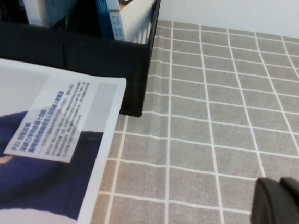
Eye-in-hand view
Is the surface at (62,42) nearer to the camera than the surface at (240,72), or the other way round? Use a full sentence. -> From the camera's viewpoint, the closer of the surface at (240,72) and the surface at (62,42) is the surface at (62,42).
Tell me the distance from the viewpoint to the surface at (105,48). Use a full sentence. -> Looking through the camera, the surface at (105,48) is about 0.310 meters away.
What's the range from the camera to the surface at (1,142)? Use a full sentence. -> The z-distance from the camera to the surface at (1,142) is 0.254 meters.
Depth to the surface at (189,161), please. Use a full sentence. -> The surface at (189,161) sits 0.324 meters from the camera.
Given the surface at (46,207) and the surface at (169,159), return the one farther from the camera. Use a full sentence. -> Between the surface at (46,207) and the surface at (169,159), the object deeper in the scene is the surface at (169,159).
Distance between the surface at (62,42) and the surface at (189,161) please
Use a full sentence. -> Between the surface at (62,42) and the surface at (189,161), the distance is 0.173 meters.
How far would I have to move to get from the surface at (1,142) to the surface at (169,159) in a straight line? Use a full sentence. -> The Euclidean distance from the surface at (1,142) to the surface at (169,159) measures 0.156 meters.
